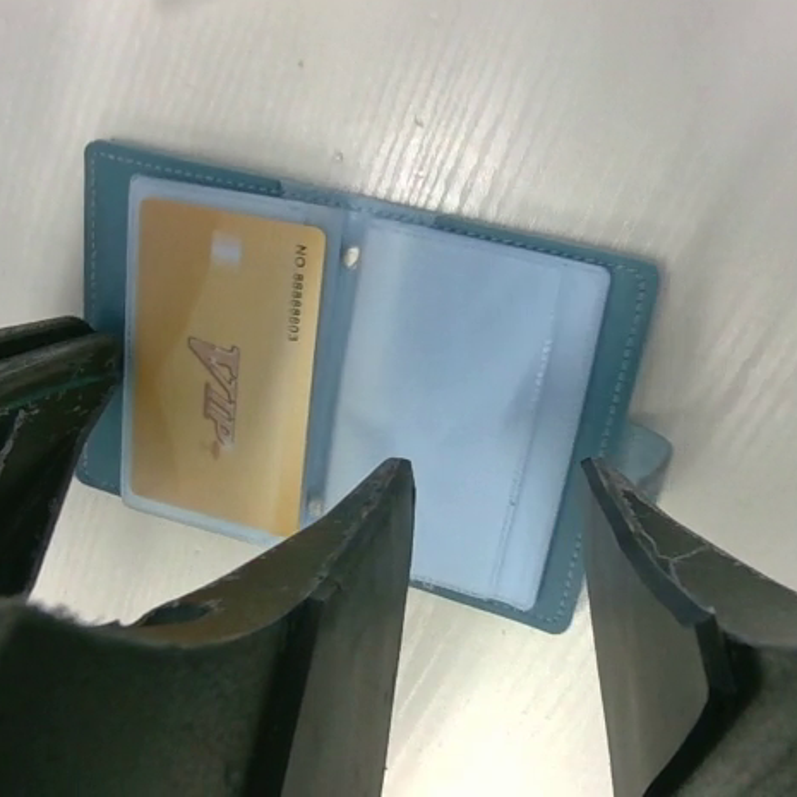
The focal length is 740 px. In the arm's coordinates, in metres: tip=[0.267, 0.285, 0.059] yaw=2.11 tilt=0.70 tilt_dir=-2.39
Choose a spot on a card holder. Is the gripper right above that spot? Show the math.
Card holder: pixel (482, 321)
Where the gripper would land: (525, 419)
Offset right in the picture ≈ -0.012 m
Offset up in the picture ≈ 0.026 m
Picture right, in the arm's axes = (cos(yaw), sin(yaw)) = (cos(2.11), sin(2.11)) = (-0.513, 0.858)
Picture up, in the arm's axes = (-sin(yaw), cos(yaw)) = (-0.858, -0.513)
Move = offset right × picture right + offset up × picture up = -0.012 × (-0.513, 0.858) + 0.026 × (-0.858, -0.513) = (-0.016, -0.024) m
New position = tip + move = (0.267, 0.285) + (-0.016, -0.024) = (0.251, 0.261) m
Length of the move = √((-0.016)² + (-0.024)²) = 0.029 m
Lined up (within 0.02 m)? 0.029 ≥ 0.02, so no
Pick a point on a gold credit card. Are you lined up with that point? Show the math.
Gold credit card: pixel (230, 266)
Where the gripper would land: (525, 419)
Offset right in the picture ≈ -0.077 m
Offset up in the picture ≈ 0.039 m
Picture right, in the arm's axes = (cos(yaw), sin(yaw)) = (cos(2.11), sin(2.11)) = (-0.513, 0.858)
Picture up, in the arm's axes = (-sin(yaw), cos(yaw)) = (-0.858, -0.513)
Move = offset right × picture right + offset up × picture up = -0.077 × (-0.513, 0.858) + 0.039 × (-0.858, -0.513) = (0.006, -0.086) m
New position = tip + move = (0.267, 0.285) + (0.006, -0.086) = (0.273, 0.199) m
Length of the move = √(0.006² + (-0.086)²) = 0.086 m
Lined up (within 0.02 m)? 0.086 ≥ 0.02, so no
